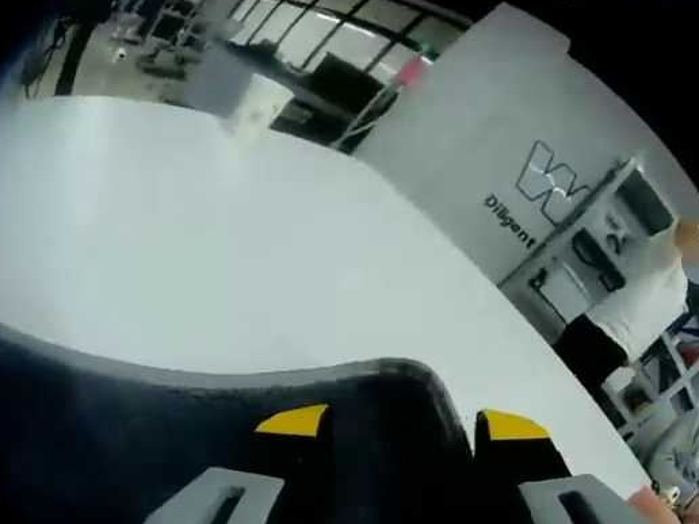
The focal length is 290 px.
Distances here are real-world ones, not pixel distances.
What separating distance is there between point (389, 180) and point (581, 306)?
1.864 m

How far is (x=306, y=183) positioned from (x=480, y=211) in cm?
213.9

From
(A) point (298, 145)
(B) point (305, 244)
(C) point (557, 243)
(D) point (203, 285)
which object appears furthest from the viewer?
(C) point (557, 243)

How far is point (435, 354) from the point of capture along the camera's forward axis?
0.244 m

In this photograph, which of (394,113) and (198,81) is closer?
(198,81)

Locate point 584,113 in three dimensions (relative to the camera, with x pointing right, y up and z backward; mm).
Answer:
(1867, 1322, -1534)

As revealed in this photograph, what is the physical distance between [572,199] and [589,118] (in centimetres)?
78.3

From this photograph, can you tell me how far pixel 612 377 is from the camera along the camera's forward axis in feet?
4.416

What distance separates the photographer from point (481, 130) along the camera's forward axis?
1999 mm

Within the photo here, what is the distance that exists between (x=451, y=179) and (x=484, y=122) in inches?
22.89

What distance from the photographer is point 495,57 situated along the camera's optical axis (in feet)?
5.742

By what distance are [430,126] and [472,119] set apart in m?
0.361

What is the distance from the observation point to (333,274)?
24.7cm

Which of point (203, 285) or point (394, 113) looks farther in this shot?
point (394, 113)

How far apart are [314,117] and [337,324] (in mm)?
2195

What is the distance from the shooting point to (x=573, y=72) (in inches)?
58.22

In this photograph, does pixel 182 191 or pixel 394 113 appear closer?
pixel 182 191

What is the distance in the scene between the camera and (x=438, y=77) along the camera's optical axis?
2009 millimetres

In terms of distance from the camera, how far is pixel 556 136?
5.633 ft

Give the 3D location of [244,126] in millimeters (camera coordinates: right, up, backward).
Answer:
(-149, 184, -342)

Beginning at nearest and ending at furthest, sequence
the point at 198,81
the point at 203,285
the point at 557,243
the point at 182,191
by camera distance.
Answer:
1. the point at 203,285
2. the point at 182,191
3. the point at 557,243
4. the point at 198,81

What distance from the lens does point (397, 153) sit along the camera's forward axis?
2.323 meters

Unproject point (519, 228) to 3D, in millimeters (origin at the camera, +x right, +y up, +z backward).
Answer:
(1356, 296, -2007)
